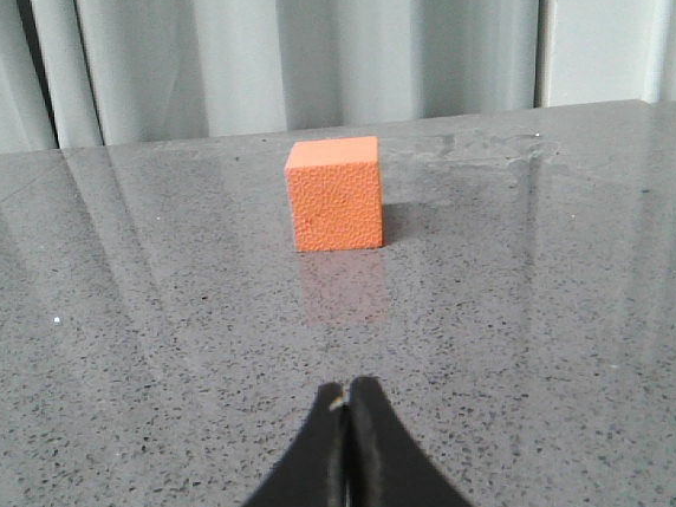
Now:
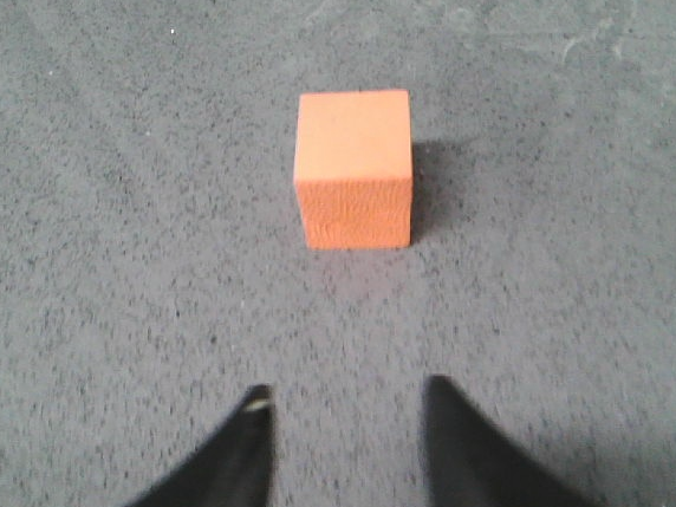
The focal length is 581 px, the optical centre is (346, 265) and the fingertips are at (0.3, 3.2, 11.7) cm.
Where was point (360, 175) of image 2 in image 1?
[337, 162]
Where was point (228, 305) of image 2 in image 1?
[221, 281]
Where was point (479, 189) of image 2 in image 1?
[441, 220]
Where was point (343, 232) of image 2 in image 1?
[325, 228]
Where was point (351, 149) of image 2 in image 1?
[331, 154]
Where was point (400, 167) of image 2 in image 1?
[368, 156]
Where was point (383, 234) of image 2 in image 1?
[359, 231]
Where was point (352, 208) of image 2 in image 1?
[332, 198]
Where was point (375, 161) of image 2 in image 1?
[349, 156]
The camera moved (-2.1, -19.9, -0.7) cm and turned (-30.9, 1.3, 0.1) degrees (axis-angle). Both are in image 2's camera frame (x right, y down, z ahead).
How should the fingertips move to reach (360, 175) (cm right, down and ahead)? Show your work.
Same point in image 1: (337, 162)
Lens distortion: small
With the camera's turn undone = (337, 162) rotated by (30.9, -1.3, -0.1) degrees = (318, -239)
Shift in y = -239 - 175 = -414 px
Pixels from centre = -239 - 265 = -504 px
Depth = (focal length * move down - pixels from centre * move ahead) / shift = (581 * (-19.9) - (-504) * (-0.7)) / (-414) = (-11561.9 - 352.8) / (-414) = -11914.7 / (-414) = 28.8 cm
Right of the camera = (x - centre x) * depth / focal length = (360 - 346) * 28.8 / 581 = 0.7 cm
Down from the camera = (y - centre y) * depth / focal length = (175 - 265) * 28.8 / 581 = -4.5 cm
From the fingertips = (right, down, depth) - fingertips = (0.7, -4.5, 28.8) - (0.3, 3.2, 11.7) = (0.4, -7.7, 17.1) cm
Between the fingers? no
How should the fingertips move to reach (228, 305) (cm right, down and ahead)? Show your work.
Same point in image 1: (221, 281)
Lens distortion: small
With the camera's turn undone = (221, 281) rotated by (30.9, -1.3, -0.1) degrees = (187, -62)
Shift in y = -62 - 305 = -367 px
Pixels from centre = -62 - 265 = -327 px
Depth = (focal length * move down - pixels from centre * move ahead) / shift = (581 * (-19.9) - (-327) * (-0.7)) / (-367) = (-11561.9 - 228.9) / (-367) = -11790.8 / (-367) = 32.1 cm
Right of the camera = (x - centre x) * depth / focal length = (228 - 346) * 32.1 / 581 = -6.5 cm
Down from the camera = (y - centre y) * depth / focal length = (305 - 265) * 32.1 / 581 = 2.2 cm
From the fingertips = (right, down, depth) - fingertips = (-6.5, 2.2, 32.1) - (0.3, 3.2, 11.7) = (-6.8, -1.0, 20.4) cm
Between the fingers? no
